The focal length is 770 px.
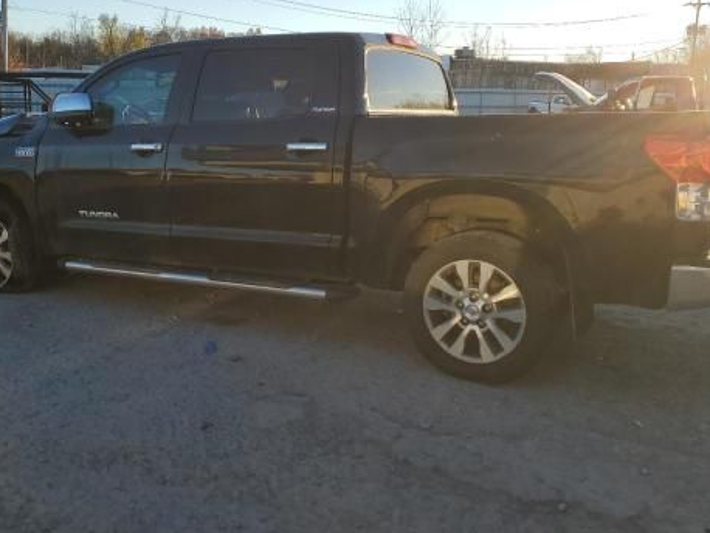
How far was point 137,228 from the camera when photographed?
5210 millimetres

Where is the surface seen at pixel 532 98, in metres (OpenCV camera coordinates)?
(9.59, -9.11, 41.53)

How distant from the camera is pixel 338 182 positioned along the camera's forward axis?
447 cm

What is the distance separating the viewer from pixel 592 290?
13.3 ft

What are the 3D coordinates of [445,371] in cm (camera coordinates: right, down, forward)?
(51, 58, 433)

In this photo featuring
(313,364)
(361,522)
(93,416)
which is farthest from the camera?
(313,364)

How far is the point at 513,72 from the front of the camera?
52.5m

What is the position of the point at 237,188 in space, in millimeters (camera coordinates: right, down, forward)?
(-738, -494, 4793)

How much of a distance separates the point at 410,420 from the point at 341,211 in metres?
1.35

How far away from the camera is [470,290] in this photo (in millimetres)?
4209

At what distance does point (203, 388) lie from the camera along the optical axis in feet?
13.4

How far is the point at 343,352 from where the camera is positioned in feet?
15.6

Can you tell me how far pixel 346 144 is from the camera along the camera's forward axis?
4445 millimetres

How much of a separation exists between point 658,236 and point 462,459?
1.50 meters

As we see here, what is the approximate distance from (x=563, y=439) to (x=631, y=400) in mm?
701

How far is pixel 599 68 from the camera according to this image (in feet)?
152

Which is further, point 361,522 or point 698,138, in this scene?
point 698,138

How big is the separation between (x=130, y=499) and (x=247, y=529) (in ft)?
1.67

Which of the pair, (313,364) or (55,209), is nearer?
(313,364)

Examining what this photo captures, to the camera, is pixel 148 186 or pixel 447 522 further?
pixel 148 186

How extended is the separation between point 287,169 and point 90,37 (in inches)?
3080

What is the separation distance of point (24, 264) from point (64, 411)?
2357 mm

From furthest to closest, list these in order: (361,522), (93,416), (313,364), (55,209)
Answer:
(55,209) > (313,364) > (93,416) > (361,522)
